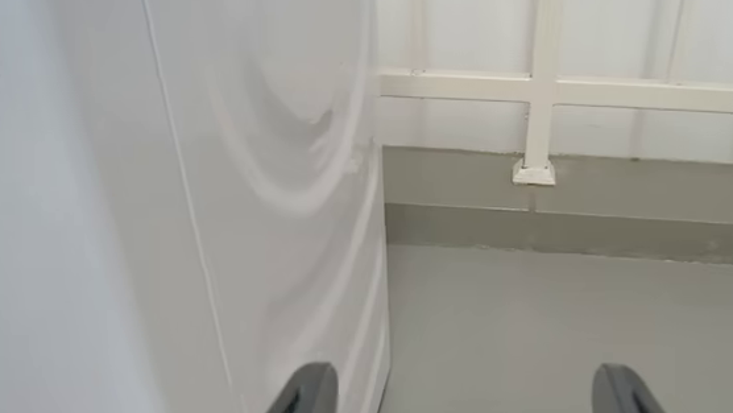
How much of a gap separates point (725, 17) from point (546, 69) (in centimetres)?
32.3

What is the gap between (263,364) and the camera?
14.14 inches

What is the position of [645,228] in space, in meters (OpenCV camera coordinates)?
(0.462, 0.033, 1.044)

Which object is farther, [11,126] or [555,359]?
[555,359]

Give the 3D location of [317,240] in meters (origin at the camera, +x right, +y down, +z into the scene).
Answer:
(-0.035, 0.025, 0.466)

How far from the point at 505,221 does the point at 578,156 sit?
29.9cm

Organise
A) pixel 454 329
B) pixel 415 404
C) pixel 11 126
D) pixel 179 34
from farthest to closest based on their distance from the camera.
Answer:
pixel 454 329 → pixel 415 404 → pixel 179 34 → pixel 11 126

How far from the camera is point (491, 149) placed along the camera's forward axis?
51.67 inches

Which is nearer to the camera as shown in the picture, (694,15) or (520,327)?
(520,327)

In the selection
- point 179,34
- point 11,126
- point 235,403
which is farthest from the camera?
point 235,403

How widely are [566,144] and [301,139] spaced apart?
3.198 feet

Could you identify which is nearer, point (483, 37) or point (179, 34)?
point (179, 34)

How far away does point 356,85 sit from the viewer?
1.882ft

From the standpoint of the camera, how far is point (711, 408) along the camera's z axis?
28.40 inches

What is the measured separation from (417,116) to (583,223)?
0.412 m

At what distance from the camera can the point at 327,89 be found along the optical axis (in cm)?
48.6

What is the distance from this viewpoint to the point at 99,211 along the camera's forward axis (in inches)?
8.93

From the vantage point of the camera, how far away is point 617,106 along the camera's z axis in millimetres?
1157

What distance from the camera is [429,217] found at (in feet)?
3.693

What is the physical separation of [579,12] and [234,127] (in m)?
1.007

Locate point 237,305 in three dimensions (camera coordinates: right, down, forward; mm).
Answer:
(-64, 49, 327)

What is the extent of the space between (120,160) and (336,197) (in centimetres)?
28.8

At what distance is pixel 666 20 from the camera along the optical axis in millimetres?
1147
